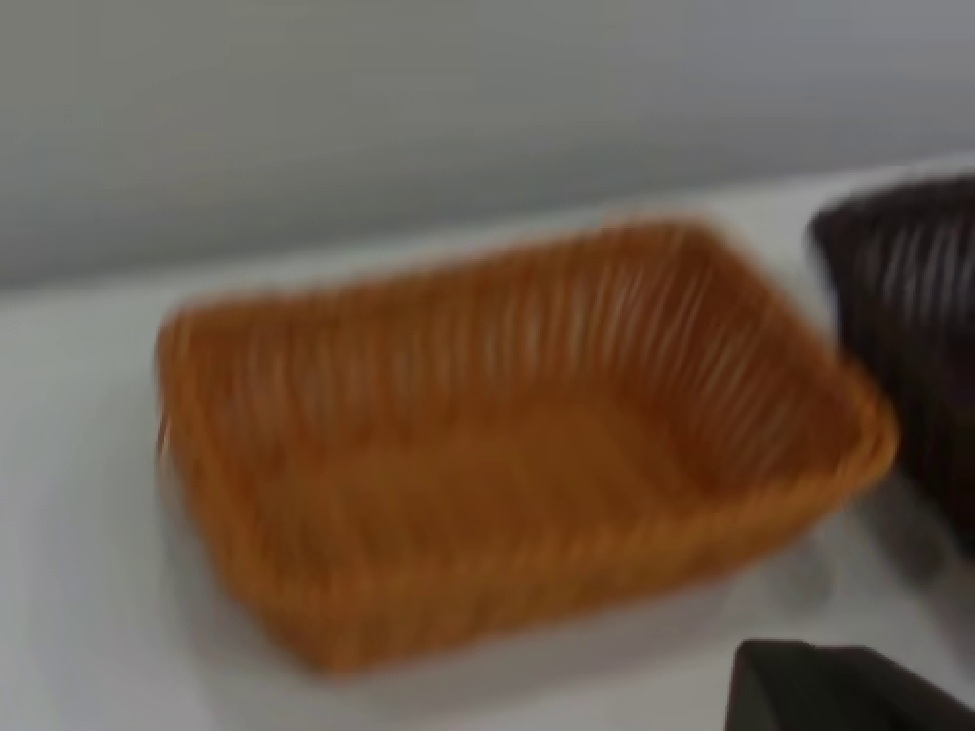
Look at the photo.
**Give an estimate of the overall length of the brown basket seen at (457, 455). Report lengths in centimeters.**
about 28.3 cm

